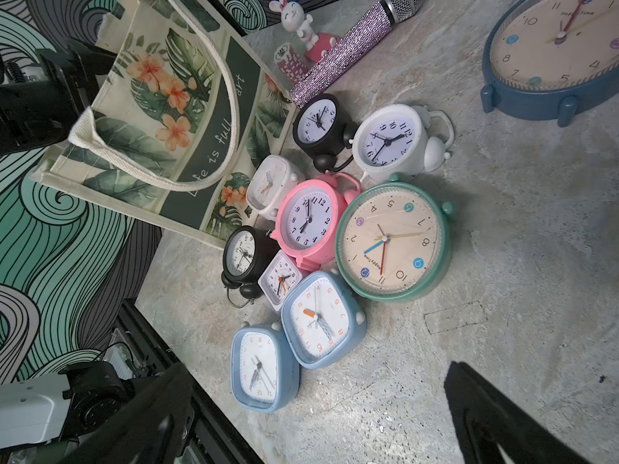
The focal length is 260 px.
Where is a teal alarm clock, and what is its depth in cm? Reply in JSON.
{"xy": [392, 242], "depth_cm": 28.8}
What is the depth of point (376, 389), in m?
0.280
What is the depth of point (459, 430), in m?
0.092
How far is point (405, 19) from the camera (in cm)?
39.2
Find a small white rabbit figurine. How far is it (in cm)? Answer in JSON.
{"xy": [294, 23], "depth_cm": 45.2}
